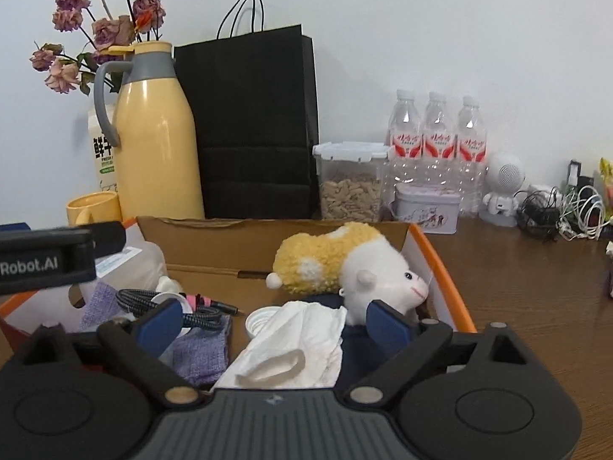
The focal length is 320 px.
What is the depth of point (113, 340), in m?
0.075
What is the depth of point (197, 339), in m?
0.220
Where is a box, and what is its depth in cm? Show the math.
Position in the image: (351, 168)
Edges: (319, 179), (383, 183)
Span in the image = sqrt((383 - 319)^2 + (183 - 179)^2) = 64 px
Real span: about 10.0 cm
Distance = focal length * real span / span in the image = 320 * 10.0 / 64 = 50.0 cm
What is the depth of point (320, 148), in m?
0.473
